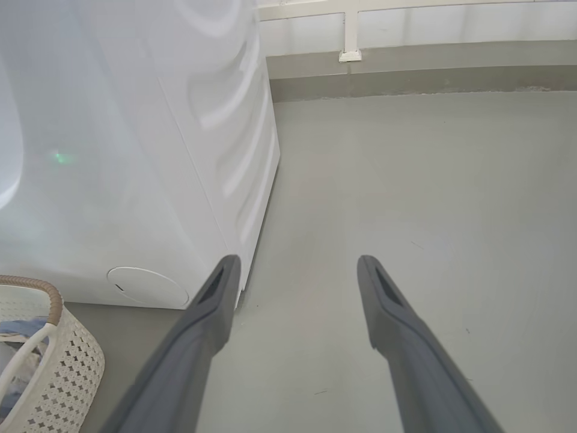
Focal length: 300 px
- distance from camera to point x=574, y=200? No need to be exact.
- 51cm
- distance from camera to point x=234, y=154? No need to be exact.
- 39cm
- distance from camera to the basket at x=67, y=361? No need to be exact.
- 31cm
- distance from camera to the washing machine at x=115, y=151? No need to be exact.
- 23cm
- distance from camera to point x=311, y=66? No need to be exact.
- 91cm
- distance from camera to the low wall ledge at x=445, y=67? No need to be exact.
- 82cm
